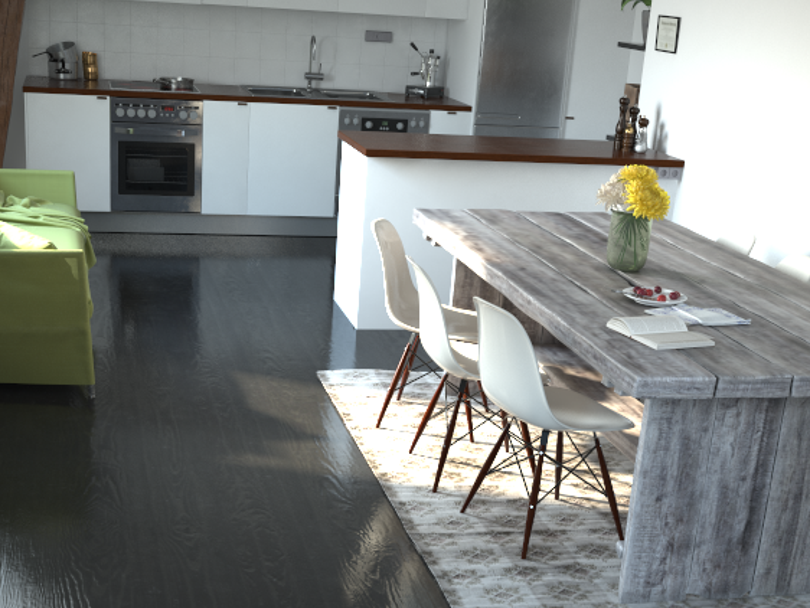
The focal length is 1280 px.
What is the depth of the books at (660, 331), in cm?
370.9
